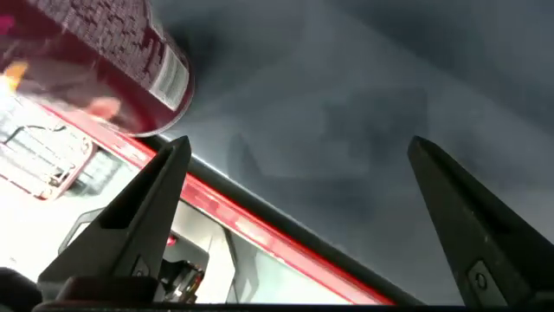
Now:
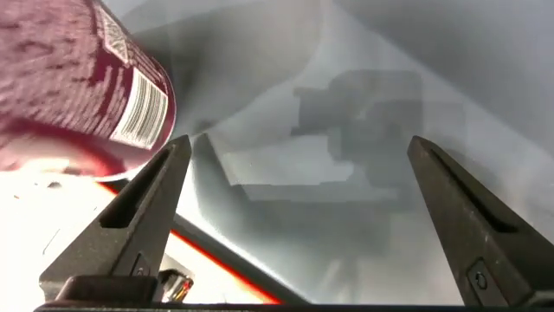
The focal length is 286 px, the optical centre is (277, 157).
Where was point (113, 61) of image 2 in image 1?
[154, 36]
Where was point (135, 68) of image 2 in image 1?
[167, 45]
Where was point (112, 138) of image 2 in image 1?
[150, 91]
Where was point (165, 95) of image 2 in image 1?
[186, 70]
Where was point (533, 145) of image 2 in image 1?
[481, 97]
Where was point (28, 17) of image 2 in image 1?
[111, 2]
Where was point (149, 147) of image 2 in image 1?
[173, 109]
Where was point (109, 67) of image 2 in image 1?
[151, 39]
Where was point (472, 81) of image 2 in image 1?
[428, 48]
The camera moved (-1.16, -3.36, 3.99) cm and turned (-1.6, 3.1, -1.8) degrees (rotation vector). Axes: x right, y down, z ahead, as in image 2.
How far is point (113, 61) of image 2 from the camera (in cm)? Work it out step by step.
Match in image 1: (154, 36)
Lens distortion: small
Without the rotation = (154, 36) rotated by (1.6, -3.1, 1.8) degrees = (138, 19)
Disparity in y = 19 - 61 = -42 px
Pixels from centre = 19 - 157 = -138 px
Depth = (focal length * move down - pixels from centre * move ahead) / disparity = (286 * (-3.36) - (-138) * 3.99) / (-42) = (-960.96 - (-550.62)) / (-42) = -410.34 / (-42) = 9.8 cm
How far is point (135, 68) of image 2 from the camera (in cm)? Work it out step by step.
Match in image 1: (167, 45)
Lens distortion: small
Without the rotation = (167, 45) rotated by (1.6, -3.1, 1.8) degrees = (151, 29)
Disparity in y = 29 - 68 = -39 px
Pixels from centre = 29 - 157 = -128 px
Depth = (focal length * move down - pixels from centre * move ahead) / disparity = (286 * (-3.36) - (-128) * 3.99) / (-39) = (-960.96 - (-510.72)) / (-39) = -450.24 / (-39) = 11.5 cm
